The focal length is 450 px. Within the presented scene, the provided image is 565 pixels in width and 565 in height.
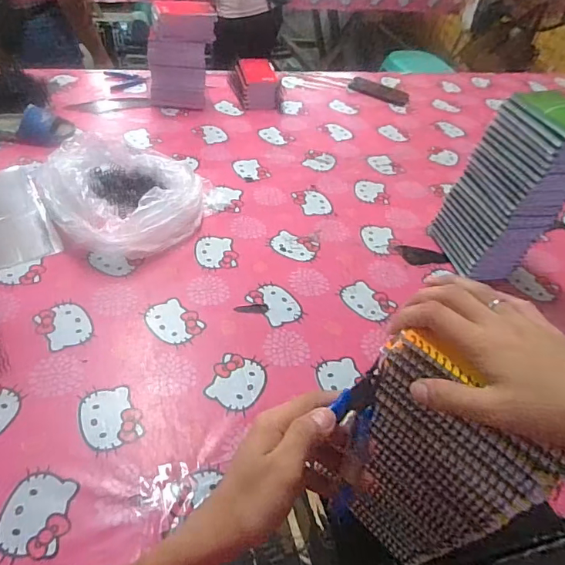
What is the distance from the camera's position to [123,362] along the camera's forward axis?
1.958 ft

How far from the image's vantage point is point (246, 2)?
184.3cm

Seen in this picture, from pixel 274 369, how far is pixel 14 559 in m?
0.37

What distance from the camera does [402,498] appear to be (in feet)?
1.52

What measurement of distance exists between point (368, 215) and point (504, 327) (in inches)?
24.30

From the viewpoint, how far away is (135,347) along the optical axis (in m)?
0.62

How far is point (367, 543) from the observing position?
545 millimetres

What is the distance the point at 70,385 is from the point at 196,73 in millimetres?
824

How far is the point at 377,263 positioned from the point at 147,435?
1.661ft

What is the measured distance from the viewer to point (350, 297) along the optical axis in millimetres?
780

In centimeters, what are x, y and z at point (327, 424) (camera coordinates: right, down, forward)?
(2.8, 9.9, 33.8)

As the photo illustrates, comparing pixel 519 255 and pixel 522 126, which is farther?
pixel 519 255

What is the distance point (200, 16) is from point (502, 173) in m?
0.70

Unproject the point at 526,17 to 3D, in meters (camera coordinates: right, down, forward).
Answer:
(1.032, -1.161, 2.121)

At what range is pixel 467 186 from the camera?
84.1cm

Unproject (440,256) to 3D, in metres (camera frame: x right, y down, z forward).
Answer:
(0.280, -0.052, 0.901)

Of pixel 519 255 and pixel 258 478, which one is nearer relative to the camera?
pixel 258 478

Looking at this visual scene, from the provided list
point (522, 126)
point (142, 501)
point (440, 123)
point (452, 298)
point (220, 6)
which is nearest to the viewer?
point (452, 298)

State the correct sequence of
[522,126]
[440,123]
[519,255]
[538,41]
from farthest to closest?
[538,41]
[440,123]
[519,255]
[522,126]

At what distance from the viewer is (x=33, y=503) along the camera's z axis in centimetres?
46.5

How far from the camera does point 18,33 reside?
4.372 ft

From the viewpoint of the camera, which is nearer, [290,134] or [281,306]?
[281,306]

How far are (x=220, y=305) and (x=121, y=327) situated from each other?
155mm
